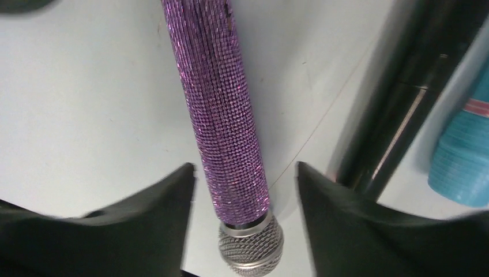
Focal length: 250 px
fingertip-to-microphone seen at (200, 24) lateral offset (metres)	0.02 left
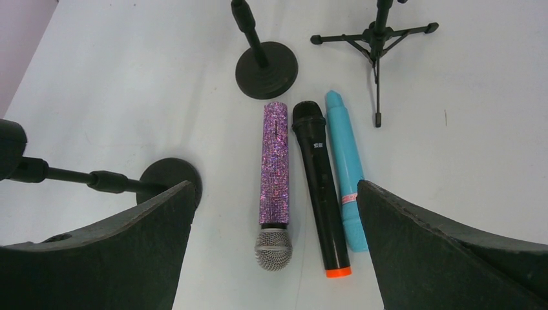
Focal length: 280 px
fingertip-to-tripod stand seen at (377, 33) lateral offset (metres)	0.14 right
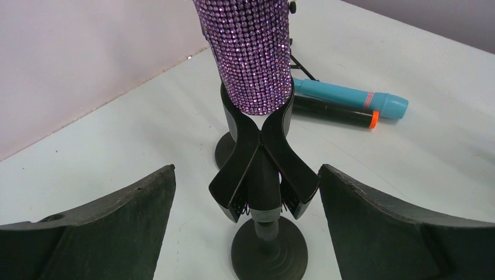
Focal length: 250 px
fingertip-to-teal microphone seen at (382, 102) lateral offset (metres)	0.25 right
